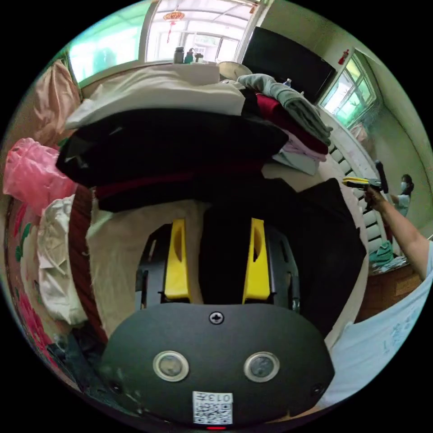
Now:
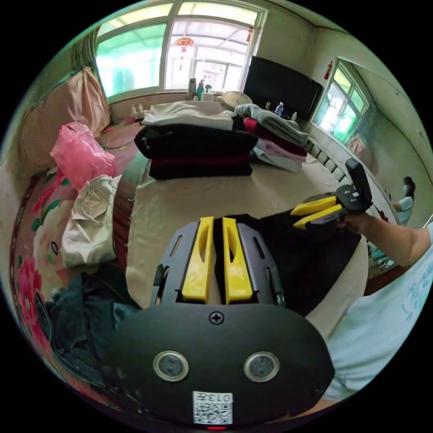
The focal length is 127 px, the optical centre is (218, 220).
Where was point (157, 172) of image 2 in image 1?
[111, 204]
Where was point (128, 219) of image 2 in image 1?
[92, 289]
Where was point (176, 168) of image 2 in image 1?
[140, 193]
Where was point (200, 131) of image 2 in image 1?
[178, 118]
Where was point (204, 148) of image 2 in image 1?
[187, 154]
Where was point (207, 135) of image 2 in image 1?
[192, 126]
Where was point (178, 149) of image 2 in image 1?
[135, 164]
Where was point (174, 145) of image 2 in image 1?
[126, 157]
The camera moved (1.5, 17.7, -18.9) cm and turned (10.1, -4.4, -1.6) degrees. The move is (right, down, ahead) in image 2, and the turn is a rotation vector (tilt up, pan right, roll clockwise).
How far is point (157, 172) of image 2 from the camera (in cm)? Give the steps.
In image 1: (111, 204)
Lens distortion: too large to triangulate
Depth by eye ≈ 42.5 cm
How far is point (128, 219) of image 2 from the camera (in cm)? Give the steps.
In image 1: (92, 289)
Lens distortion: too large to triangulate
Depth by eye ≈ 35.0 cm
